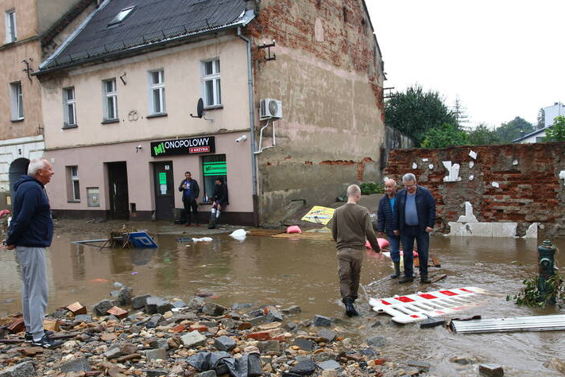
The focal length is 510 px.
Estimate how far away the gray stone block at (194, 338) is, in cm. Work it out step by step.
Edges: (181, 342), (205, 336)
True size ≈ 26.8 cm
Size in the image = √((205 − 181)² + (342 − 336)²) = 25 px
Depth = focal length × true size ÷ size in the image = 510 × 26.8 ÷ 25 = 546.7 cm
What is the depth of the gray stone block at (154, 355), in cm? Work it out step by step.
Edges: (145, 355), (167, 353)
True size ≈ 22.1 cm
Size in the image = √((167 − 145)² + (355 − 353)²) = 22 px
Depth = focal length × true size ÷ size in the image = 510 × 22.1 ÷ 22 = 512.3 cm
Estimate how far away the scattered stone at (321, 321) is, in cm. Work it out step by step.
Edges: (313, 320), (332, 321)
True size ≈ 24.3 cm
Size in the image = √((332 − 313)² + (321 − 320)²) = 19 px
Depth = focal length × true size ÷ size in the image = 510 × 24.3 ÷ 19 = 652.3 cm
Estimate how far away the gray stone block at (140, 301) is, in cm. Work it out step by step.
Edges: (131, 300), (150, 296)
True size ≈ 28.0 cm
Size in the image = √((150 − 131)² + (300 − 296)²) = 19 px
Depth = focal length × true size ÷ size in the image = 510 × 28.0 ÷ 19 = 751.6 cm
